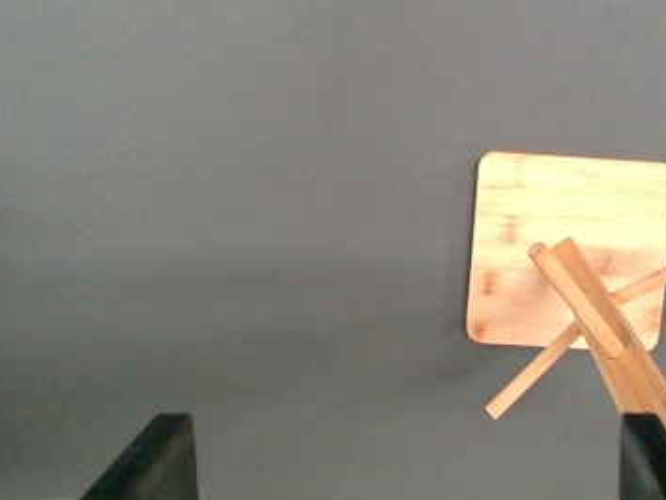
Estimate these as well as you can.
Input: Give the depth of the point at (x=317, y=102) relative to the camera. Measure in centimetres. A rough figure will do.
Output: 57 centimetres.
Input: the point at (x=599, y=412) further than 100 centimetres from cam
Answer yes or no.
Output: No.
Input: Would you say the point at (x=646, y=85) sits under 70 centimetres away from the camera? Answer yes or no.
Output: Yes.
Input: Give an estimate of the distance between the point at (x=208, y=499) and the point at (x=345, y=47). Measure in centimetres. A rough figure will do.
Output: 41 centimetres.
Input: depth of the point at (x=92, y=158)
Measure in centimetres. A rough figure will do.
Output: 61 centimetres.
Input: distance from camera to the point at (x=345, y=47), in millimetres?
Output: 559 millimetres.
